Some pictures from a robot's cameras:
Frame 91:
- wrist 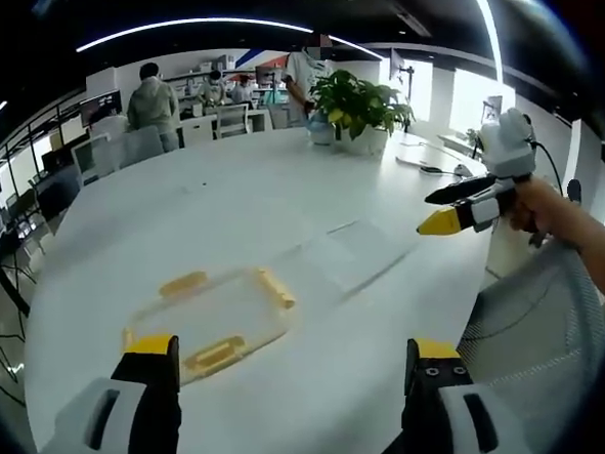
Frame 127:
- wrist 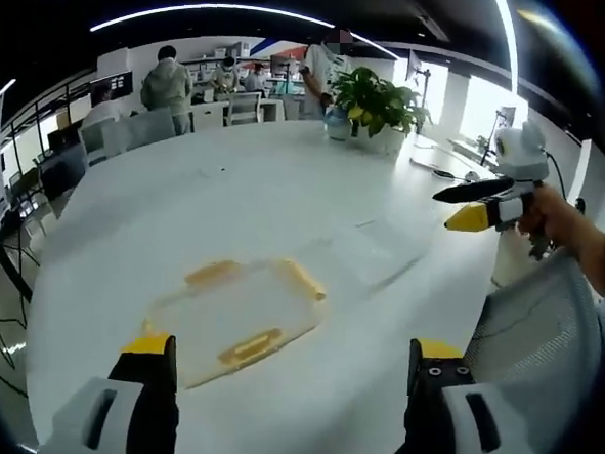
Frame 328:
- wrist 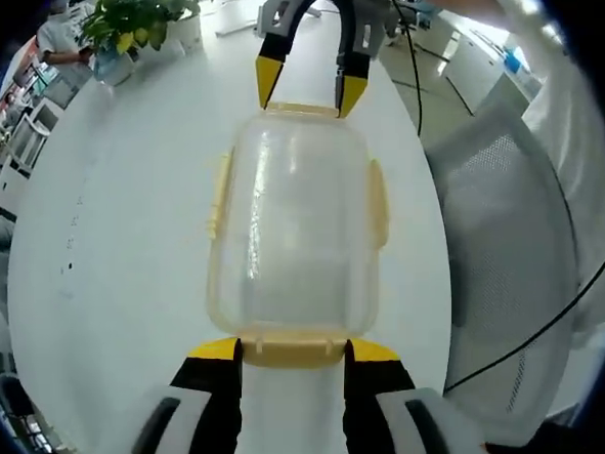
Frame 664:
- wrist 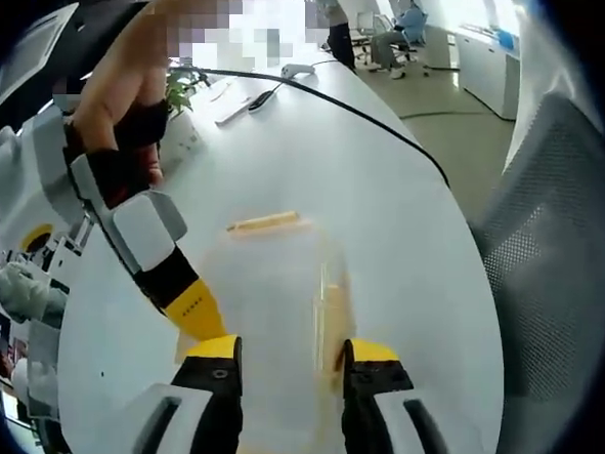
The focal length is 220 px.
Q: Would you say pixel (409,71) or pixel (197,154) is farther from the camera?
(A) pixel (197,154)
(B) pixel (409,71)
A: B
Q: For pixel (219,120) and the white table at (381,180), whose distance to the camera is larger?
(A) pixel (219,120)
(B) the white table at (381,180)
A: A
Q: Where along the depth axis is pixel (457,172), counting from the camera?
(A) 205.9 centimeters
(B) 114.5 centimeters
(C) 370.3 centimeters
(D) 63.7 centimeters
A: B
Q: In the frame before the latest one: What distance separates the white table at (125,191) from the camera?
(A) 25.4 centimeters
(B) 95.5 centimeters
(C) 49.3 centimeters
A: A
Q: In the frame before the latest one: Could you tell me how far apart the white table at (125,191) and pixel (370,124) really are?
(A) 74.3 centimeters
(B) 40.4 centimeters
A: B
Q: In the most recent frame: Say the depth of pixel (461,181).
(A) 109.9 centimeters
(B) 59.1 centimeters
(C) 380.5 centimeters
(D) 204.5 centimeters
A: A
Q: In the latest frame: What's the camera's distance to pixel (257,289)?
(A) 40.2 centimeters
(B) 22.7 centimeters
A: B
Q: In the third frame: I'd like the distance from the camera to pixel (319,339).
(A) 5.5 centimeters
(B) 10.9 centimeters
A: B
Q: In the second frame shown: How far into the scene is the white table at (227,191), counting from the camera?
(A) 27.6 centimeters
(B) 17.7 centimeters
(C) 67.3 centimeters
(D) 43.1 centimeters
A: D
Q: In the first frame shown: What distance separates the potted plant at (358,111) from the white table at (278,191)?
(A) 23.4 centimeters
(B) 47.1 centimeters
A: B
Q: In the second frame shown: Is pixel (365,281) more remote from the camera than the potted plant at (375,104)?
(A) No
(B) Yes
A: A
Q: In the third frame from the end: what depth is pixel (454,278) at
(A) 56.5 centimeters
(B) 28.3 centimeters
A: B
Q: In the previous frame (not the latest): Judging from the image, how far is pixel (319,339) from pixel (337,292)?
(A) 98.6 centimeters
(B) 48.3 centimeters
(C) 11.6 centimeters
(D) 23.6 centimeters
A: C
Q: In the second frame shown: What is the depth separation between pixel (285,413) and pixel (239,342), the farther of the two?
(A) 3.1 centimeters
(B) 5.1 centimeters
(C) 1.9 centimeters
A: B
